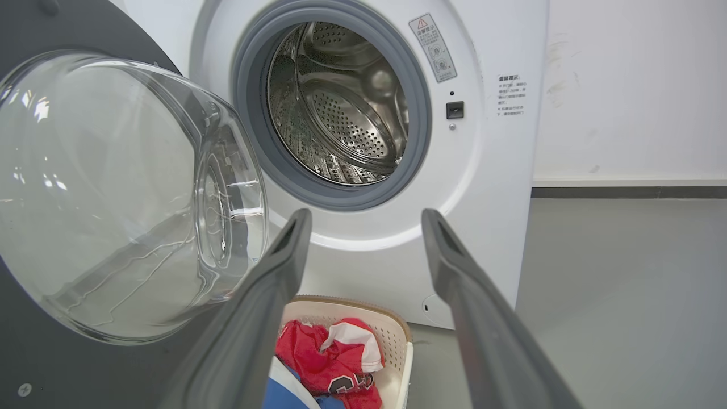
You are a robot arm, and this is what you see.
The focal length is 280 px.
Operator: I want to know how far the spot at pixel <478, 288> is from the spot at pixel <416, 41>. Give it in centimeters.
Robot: 35.5
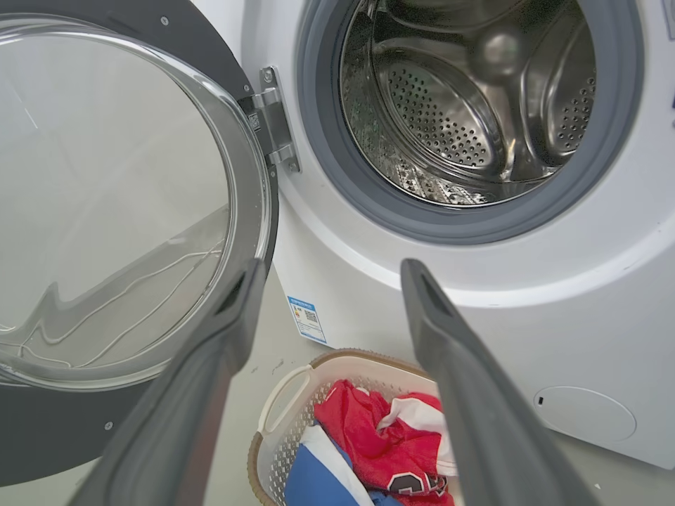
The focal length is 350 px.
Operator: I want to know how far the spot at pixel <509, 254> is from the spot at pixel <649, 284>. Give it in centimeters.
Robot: 12.6
